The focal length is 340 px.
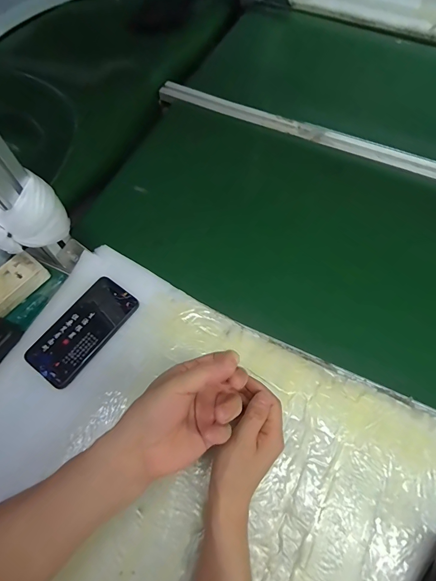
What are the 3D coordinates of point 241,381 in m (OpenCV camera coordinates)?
(0.022, 0.083, 0.309)

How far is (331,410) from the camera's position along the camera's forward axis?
17.13 inches

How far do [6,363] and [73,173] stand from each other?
36.6 cm

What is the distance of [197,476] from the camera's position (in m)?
0.407

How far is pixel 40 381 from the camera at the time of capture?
455 mm

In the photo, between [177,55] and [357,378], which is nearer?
[357,378]

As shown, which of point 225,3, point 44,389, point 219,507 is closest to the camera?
point 219,507

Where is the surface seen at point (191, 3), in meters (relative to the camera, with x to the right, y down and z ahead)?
(-0.071, -0.775, 0.919)

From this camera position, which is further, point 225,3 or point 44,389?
point 225,3

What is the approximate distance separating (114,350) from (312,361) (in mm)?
276

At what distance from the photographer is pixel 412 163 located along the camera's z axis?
63.3cm

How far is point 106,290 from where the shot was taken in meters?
0.501

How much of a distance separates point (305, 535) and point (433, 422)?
210mm

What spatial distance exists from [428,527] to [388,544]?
2.01 inches

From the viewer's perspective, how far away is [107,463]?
0.282 meters

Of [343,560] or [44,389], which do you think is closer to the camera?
[343,560]

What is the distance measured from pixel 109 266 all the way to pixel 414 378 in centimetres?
60.3

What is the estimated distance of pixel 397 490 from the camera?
39.8 centimetres

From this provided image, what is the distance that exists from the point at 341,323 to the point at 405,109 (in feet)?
1.619

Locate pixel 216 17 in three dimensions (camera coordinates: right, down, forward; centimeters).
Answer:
(-0.4, -70.9, 88.4)

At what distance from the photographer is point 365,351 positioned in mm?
736

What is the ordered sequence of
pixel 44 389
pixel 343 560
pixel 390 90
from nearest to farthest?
pixel 343 560
pixel 44 389
pixel 390 90

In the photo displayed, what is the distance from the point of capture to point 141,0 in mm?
924
